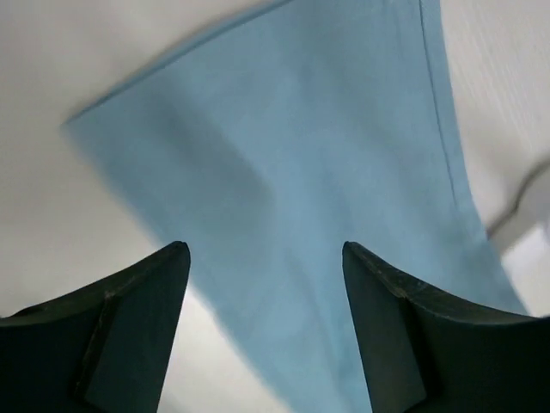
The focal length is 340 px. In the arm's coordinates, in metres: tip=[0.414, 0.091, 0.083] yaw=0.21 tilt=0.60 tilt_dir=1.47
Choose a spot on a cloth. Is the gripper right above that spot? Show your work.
Cloth: pixel (293, 133)
Where the gripper would land: (246, 204)
Offset right in the picture ~ 0.030 m
Offset up in the picture ~ 0.043 m
Picture right, in the arm's axes = (cos(yaw), sin(yaw)) = (cos(0.21), sin(0.21)) = (0.978, 0.208)
Picture up, in the arm's axes = (-sin(yaw), cos(yaw)) = (-0.208, 0.978)
Move = offset right * picture right + offset up * picture up = 0.030 * (0.978, 0.208) + 0.043 * (-0.208, 0.978) = (0.020, 0.048) m
Goal = tip + move = (0.414, 0.091) + (0.020, 0.048) = (0.434, 0.139) m
Distance to move = sqrt(0.020**2 + 0.048**2) = 0.052 m
Lined up (within 0.02 m)? 0.052 >= 0.02, so no
